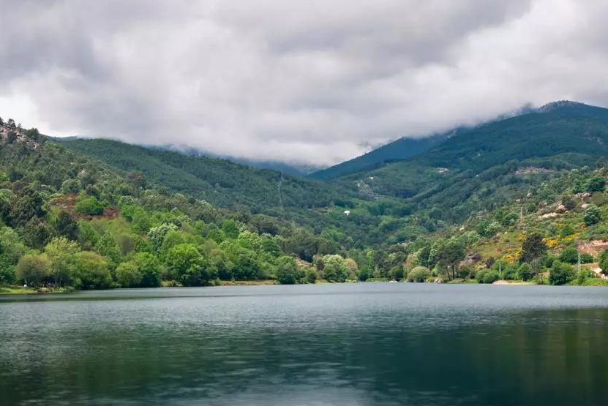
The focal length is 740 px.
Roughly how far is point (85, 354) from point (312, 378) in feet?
54.8

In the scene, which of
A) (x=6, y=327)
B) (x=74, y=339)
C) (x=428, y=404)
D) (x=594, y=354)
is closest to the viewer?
(x=428, y=404)

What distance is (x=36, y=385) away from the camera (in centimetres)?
3439

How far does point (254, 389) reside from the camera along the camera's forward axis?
110 feet

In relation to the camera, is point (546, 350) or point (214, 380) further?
point (546, 350)

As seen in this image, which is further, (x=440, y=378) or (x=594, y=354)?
(x=594, y=354)

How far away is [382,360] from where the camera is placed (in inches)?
1725

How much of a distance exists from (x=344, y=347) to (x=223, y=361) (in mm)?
10757

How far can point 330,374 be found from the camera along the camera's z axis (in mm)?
38051

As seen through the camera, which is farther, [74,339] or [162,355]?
[74,339]

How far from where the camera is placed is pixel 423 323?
7018cm

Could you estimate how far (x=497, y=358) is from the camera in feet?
144

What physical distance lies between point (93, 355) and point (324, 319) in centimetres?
3548

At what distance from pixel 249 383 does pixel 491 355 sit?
17.3m

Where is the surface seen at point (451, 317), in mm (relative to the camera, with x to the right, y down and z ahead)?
(15585, 12134, 77918)

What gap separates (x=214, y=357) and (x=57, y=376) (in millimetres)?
10526

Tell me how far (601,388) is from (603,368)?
647 cm

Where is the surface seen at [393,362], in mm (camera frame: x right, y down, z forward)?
(5253, 9358, 42810)

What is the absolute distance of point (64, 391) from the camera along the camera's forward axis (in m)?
32.9

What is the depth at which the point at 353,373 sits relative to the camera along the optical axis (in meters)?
38.6

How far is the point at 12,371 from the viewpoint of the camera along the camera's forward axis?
3823cm

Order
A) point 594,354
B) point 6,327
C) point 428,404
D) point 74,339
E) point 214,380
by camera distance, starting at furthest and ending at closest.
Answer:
point 6,327 > point 74,339 > point 594,354 > point 214,380 > point 428,404

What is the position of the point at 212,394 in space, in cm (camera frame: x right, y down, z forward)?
(-408, 857, 3223)
